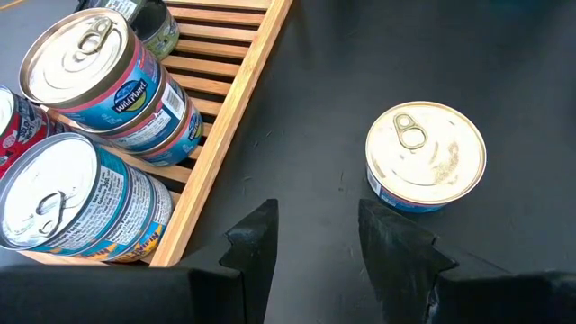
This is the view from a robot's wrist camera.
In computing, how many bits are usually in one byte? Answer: Eight bits
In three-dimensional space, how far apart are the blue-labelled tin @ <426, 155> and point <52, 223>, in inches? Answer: 10.2in
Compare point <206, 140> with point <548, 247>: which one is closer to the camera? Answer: Point <548, 247>
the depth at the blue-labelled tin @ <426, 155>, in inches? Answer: 8.4in
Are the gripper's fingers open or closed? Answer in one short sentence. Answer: The gripper is open, with a gap between its two fingers.
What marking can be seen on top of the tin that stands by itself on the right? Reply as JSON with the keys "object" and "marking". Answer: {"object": "tin on the right", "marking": "brownish smudge"}
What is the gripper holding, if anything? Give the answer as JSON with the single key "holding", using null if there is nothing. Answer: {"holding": null}
